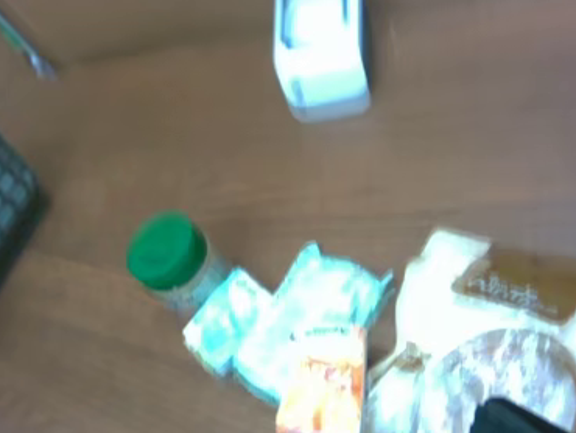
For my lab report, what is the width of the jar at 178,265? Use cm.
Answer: It's about 8.2 cm across.
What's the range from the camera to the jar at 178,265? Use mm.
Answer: It's about 398 mm away.
